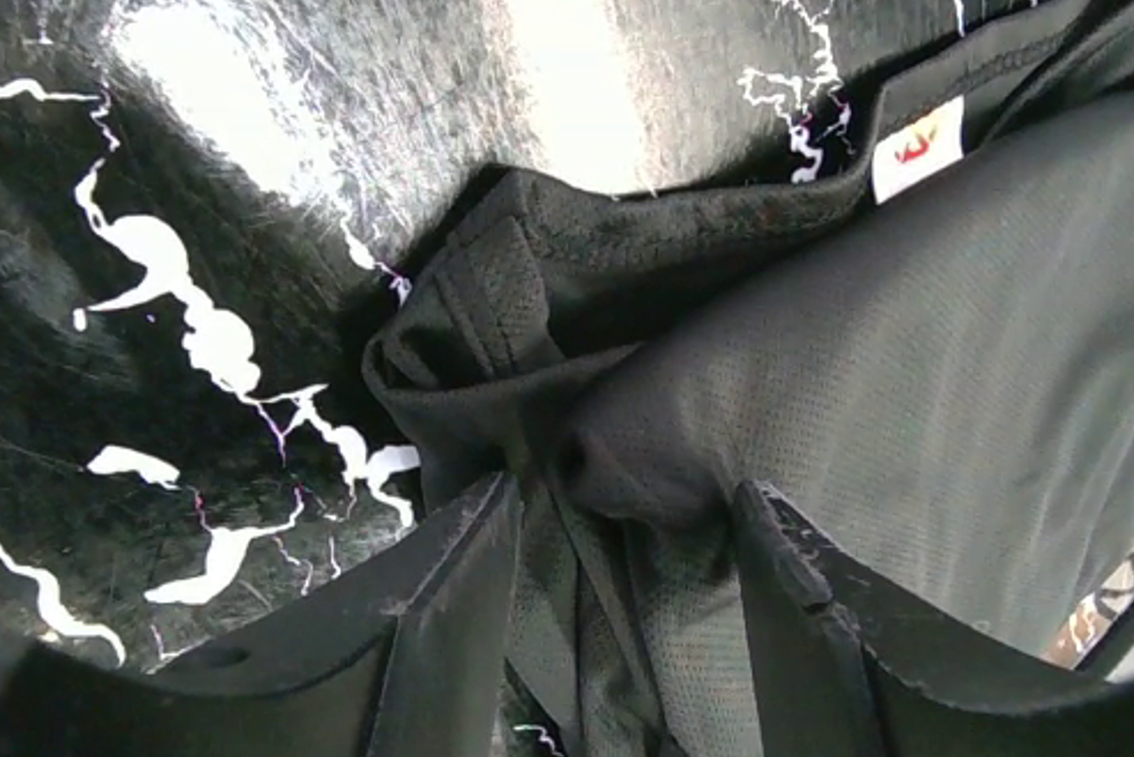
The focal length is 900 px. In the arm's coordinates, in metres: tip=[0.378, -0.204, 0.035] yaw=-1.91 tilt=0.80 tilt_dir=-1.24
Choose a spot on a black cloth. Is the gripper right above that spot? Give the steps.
Black cloth: pixel (932, 337)
Going straight down, the gripper lands at: (626, 506)
Offset right in the image ≈ 0.081 m
Offset up in the image ≈ 0.014 m
Image right, in the arm's axes = (cos(yaw), sin(yaw)) = (cos(-1.91), sin(-1.91)) = (-0.333, -0.943)
Image up, in the arm's axes = (-sin(yaw), cos(yaw)) = (0.943, -0.333)
Move = offset right · image right + offset up · image up = 0.081 · (-0.333, -0.943) + 0.014 · (0.943, -0.333) = (-0.014, -0.081) m
New position = tip + move = (0.378, -0.204) + (-0.014, -0.081) = (0.364, -0.285) m
Length of the move = √((-0.014)² + (-0.081)²) = 0.082 m
Lined up (within 0.02 m)? 0.082 ≥ 0.02, so no
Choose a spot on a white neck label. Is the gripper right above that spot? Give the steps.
White neck label: pixel (916, 150)
Going straight down, the gripper lands at: (626, 506)
Offset right in the image ≈ 0.095 m
Offset up in the image ≈ 0.048 m
Image right, in the arm's axes = (cos(yaw), sin(yaw)) = (cos(-1.91), sin(-1.91)) = (-0.333, -0.943)
Image up, in the arm's axes = (-sin(yaw), cos(yaw)) = (0.943, -0.333)
Move = offset right · image right + offset up · image up = 0.095 · (-0.333, -0.943) + 0.048 · (0.943, -0.333) = (0.014, -0.106) m
New position = tip + move = (0.378, -0.204) + (0.014, -0.106) = (0.392, -0.310) m
Length of the move = √(0.014² + (-0.106)²) = 0.107 m
Lined up (within 0.02 m)? 0.107 ≥ 0.02, so no
